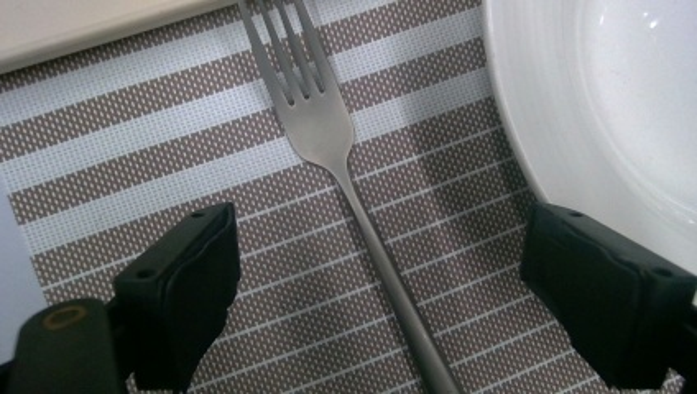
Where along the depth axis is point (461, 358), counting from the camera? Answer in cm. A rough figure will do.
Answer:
Around 13 cm
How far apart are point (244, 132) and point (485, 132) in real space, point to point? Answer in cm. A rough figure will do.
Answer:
Around 9 cm
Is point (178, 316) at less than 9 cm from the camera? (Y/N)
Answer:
Y
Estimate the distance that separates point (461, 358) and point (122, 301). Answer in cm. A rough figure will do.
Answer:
Around 12 cm
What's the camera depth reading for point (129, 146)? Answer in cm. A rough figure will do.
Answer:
Around 13 cm
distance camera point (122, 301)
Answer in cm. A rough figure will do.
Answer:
Around 6 cm
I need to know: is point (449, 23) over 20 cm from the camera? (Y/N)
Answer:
N
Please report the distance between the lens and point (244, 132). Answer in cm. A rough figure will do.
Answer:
Around 13 cm
